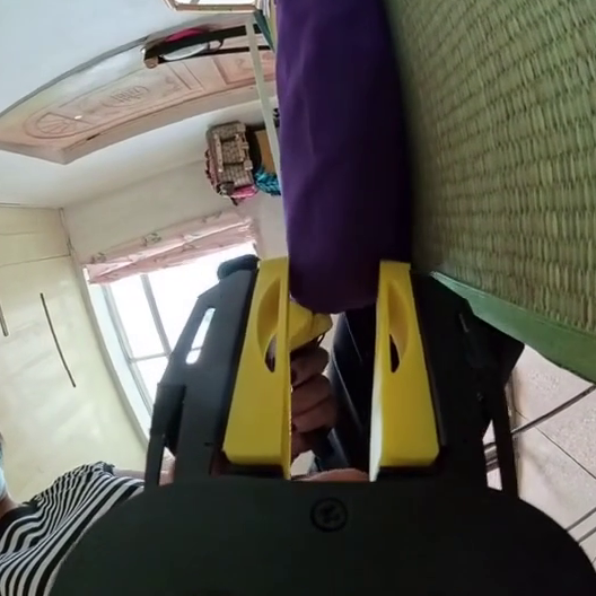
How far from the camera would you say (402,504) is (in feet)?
0.154

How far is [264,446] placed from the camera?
0.218 feet

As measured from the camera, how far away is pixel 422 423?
66 mm

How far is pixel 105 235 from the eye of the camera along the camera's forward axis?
2815 millimetres

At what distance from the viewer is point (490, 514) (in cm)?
4.3

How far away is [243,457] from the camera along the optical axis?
65mm

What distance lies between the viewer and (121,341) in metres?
3.171

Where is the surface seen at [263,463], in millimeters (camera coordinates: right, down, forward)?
(-8, 36, 65)

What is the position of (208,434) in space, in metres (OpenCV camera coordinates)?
(-0.021, 0.031, 0.068)

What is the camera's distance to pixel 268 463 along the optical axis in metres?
0.065

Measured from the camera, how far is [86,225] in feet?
9.132

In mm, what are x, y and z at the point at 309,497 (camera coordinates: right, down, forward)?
(1, 35, 50)
